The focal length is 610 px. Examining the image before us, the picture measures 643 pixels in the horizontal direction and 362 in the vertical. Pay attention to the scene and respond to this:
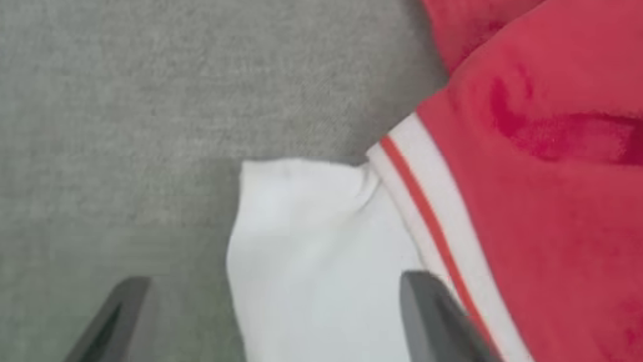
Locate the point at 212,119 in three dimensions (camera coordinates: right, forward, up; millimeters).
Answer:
(-33, 188, 19)

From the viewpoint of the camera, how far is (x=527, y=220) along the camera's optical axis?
0.199 metres

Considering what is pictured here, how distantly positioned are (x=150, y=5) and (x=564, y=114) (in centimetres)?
14.1

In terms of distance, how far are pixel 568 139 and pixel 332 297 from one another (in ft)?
0.347

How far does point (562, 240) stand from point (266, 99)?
106 mm

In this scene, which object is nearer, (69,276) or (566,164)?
(69,276)

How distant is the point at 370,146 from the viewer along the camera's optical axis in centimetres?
20.4

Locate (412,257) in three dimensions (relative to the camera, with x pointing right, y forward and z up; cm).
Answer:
(2.6, 17.9, -2.2)

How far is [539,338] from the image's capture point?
0.625 feet

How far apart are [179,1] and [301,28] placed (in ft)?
0.142

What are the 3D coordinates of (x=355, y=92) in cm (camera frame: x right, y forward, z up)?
(1.2, 21.3, 3.0)

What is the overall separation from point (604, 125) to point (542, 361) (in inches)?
3.39

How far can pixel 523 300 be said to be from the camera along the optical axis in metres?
0.192

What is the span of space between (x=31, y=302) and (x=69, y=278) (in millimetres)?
10

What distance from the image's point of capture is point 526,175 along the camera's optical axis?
200 millimetres

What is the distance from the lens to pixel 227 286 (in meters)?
0.167

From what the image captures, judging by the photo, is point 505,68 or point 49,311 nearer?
point 49,311

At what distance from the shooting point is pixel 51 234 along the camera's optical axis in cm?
15.6

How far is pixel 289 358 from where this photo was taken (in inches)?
5.98

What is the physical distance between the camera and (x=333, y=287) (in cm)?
16.2
